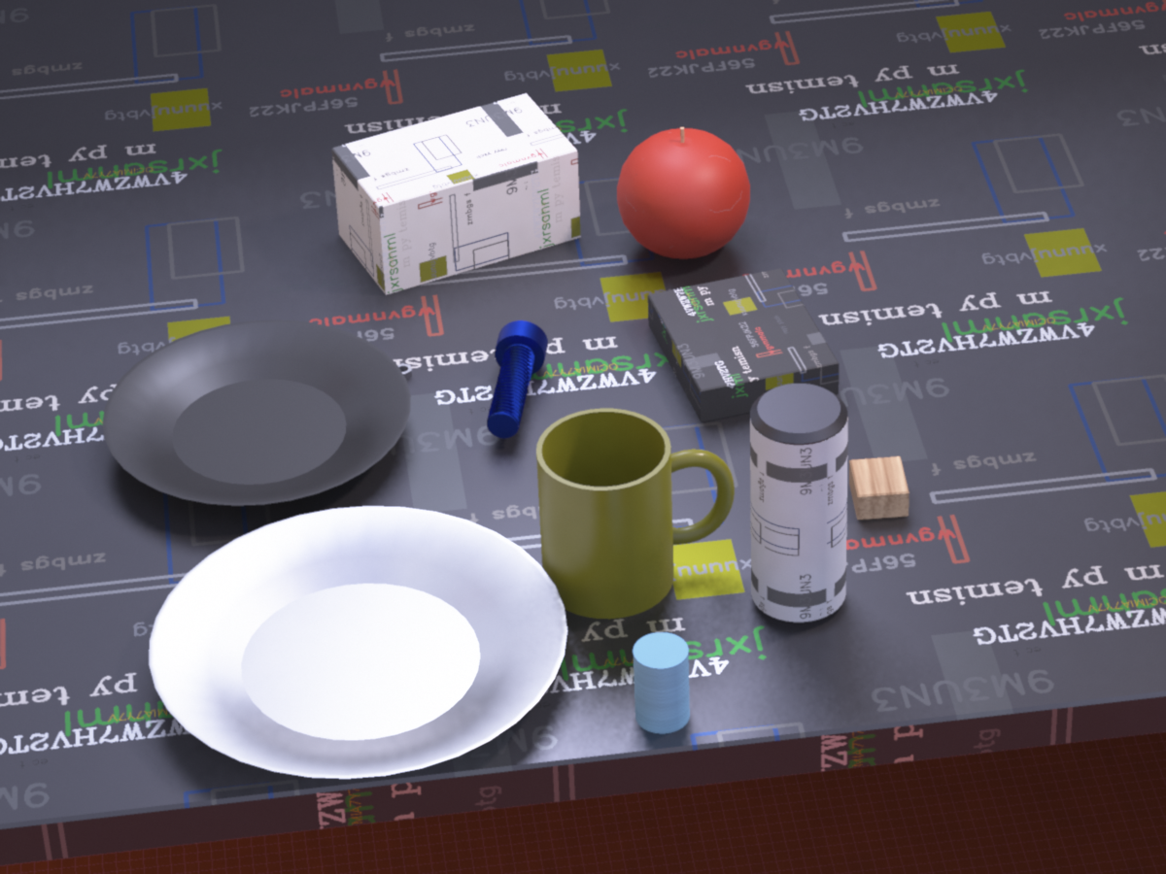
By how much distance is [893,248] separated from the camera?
236.6cm

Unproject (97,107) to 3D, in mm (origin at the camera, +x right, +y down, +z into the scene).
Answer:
(-330, -225, 2532)

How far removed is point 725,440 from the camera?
7.258 ft

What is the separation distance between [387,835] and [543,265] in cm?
81.7

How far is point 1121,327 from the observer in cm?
228.9

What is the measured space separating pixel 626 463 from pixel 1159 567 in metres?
0.307

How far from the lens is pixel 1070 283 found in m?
2.329

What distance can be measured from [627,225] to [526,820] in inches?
32.97

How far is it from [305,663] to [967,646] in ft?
1.200

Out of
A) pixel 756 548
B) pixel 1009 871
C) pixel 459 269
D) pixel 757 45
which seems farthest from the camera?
pixel 1009 871

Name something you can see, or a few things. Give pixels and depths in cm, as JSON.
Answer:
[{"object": "mug", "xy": [615, 510], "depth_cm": 203.8}]

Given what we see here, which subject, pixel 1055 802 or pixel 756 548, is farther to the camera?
pixel 1055 802

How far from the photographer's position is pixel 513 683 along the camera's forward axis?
2.024m

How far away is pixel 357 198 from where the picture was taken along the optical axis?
233.9 centimetres

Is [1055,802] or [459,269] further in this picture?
[1055,802]

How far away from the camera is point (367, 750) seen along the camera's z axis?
1.991m

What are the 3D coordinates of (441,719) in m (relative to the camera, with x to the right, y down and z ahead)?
(-0.077, 0.153, 2.014)

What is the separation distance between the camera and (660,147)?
2.329m
